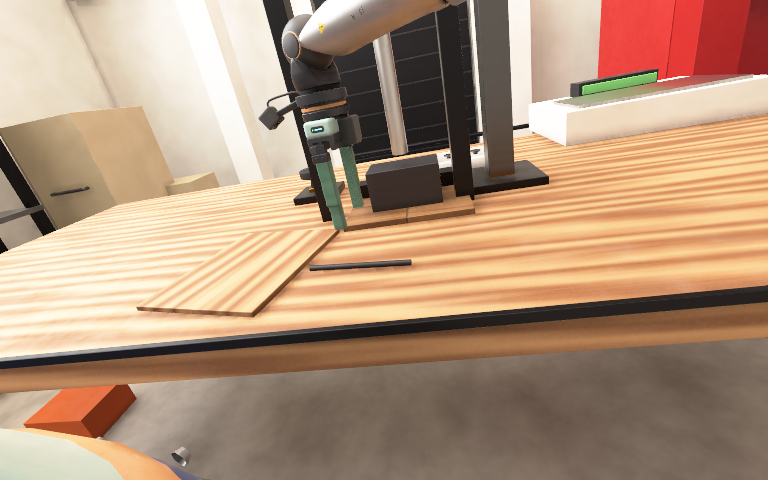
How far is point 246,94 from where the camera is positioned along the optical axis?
295.8 cm

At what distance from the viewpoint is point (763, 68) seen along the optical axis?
5.837 ft

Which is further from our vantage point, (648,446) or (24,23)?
(24,23)

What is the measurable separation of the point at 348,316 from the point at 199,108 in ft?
11.911

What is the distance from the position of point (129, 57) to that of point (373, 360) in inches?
159.93

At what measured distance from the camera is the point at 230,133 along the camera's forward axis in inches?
114.71

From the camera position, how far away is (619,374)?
1259 mm

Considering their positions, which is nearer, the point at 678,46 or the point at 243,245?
the point at 243,245

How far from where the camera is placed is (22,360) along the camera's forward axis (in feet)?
1.659

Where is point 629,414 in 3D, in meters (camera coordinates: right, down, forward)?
(0.785, 0.558, 1.118)

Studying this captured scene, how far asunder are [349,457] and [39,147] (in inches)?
105.00

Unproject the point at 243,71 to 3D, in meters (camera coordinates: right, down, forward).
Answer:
(-1.278, -1.533, 3.181)

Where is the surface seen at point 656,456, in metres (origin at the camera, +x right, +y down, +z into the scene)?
(0.774, 0.615, 0.993)

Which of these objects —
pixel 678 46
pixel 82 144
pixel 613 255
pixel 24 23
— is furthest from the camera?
pixel 24 23

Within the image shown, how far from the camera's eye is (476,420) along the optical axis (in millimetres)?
1199

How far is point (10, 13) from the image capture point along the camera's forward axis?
2.642 m

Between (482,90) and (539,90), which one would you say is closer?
(482,90)

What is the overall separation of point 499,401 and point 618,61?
227.1 centimetres

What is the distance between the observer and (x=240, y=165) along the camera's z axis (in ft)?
9.911

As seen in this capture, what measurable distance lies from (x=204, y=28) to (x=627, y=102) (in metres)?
2.845

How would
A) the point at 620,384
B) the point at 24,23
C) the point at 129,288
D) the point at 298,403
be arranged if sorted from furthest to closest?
the point at 24,23
the point at 298,403
the point at 620,384
the point at 129,288

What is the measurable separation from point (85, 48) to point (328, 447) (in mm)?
4069

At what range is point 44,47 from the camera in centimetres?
285.2
